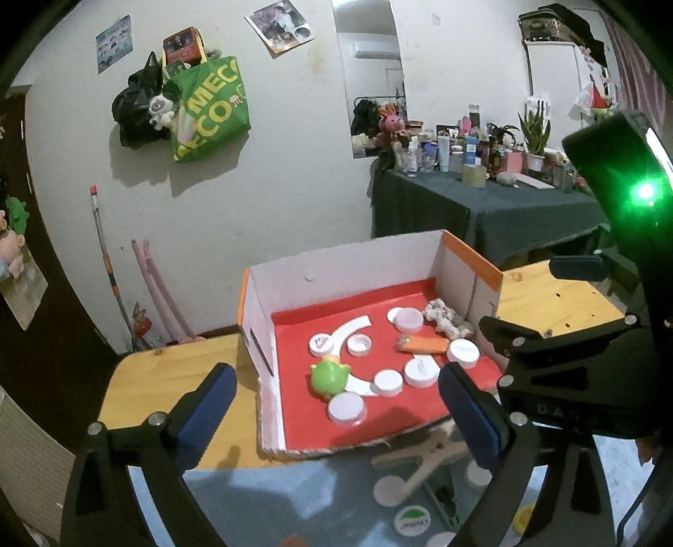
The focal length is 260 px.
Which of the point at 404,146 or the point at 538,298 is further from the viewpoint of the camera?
the point at 404,146

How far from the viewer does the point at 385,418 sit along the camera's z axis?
23.8 cm

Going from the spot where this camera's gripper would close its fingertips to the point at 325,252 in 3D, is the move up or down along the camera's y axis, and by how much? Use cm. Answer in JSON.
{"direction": "up", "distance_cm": 8.4}

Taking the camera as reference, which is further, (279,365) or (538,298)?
(538,298)

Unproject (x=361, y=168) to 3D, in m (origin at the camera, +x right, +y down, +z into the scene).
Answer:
(0.114, -0.567, 1.094)

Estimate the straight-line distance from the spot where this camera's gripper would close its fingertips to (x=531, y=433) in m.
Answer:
0.098

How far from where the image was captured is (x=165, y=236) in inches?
39.11

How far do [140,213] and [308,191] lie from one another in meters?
0.803

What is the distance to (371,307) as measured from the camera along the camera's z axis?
15.00 inches

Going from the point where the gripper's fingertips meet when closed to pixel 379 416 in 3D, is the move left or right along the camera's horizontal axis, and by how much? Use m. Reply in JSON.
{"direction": "right", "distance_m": 0.043}

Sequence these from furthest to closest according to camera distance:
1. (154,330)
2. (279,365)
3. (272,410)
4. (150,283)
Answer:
(154,330), (150,283), (279,365), (272,410)

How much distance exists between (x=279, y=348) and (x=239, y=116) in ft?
2.815

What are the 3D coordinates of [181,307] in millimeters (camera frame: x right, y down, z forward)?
(-840, 85, 1214)

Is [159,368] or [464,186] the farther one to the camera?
[464,186]

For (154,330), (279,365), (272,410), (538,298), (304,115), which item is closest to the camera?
(272,410)

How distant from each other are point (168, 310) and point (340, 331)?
4.148 feet

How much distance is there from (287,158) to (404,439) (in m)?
1.081

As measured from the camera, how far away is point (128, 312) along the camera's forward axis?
1118 millimetres

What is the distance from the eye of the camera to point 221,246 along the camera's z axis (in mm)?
1111

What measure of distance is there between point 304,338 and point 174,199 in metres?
1.000

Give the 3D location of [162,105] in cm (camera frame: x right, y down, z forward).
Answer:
(-59.8, -63.8, 55.6)

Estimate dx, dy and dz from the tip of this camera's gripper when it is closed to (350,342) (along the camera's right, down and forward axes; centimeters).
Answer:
(1.7, 3.0, 19.2)

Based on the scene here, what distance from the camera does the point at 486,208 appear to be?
583 mm

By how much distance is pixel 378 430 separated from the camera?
0.751 feet

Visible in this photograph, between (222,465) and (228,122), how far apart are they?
0.985 m

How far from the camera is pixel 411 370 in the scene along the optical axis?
27.2 centimetres

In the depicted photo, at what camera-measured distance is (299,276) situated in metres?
0.333
